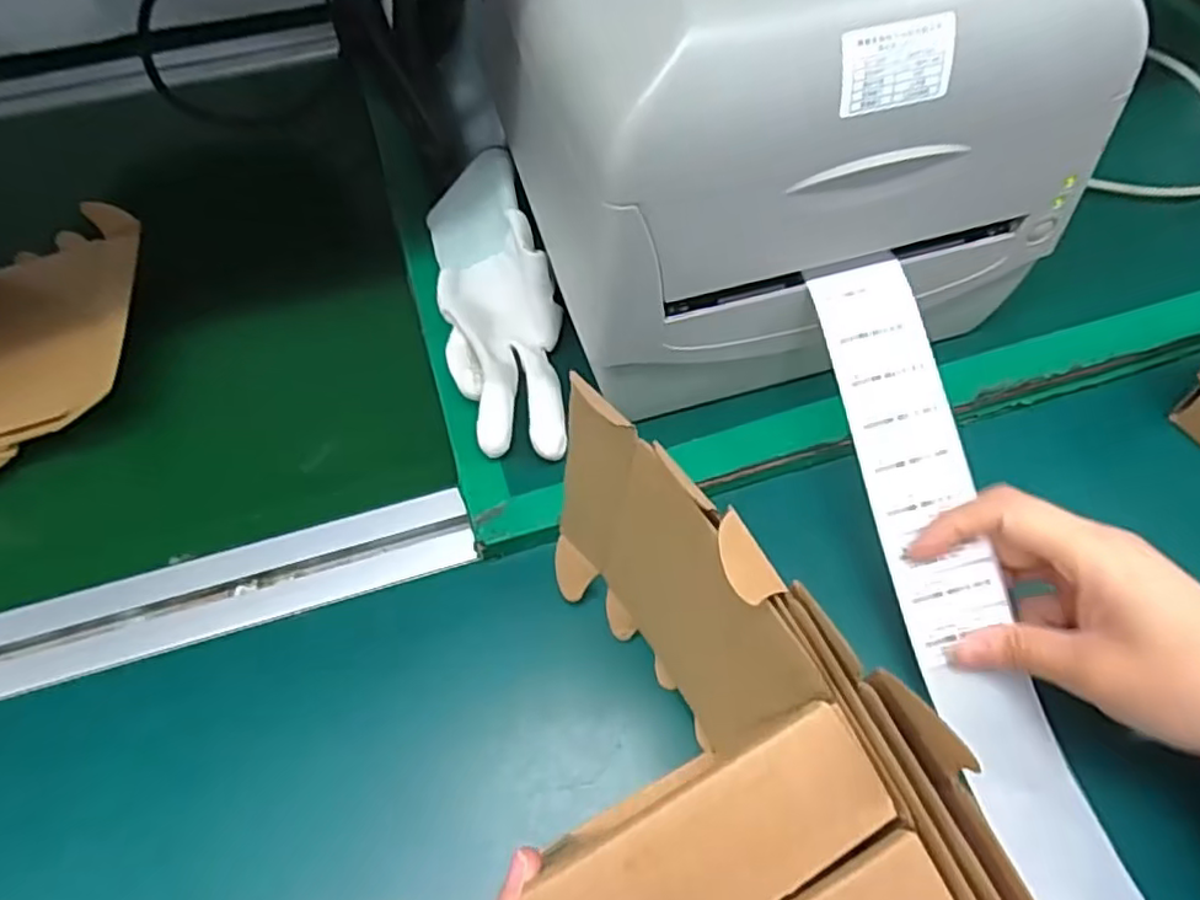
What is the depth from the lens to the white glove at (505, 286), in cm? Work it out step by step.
Edge pixels: (493, 148), (544, 460)
Real size across the view ≈ 15.7 cm
Apparent size = √((544 − 493)² + (460 − 148)²) = 316 px
Focal length ≈ 740 px
Depth = focal length × real size / apparent size = 740 × 15.7 / 316 = 36.8 cm
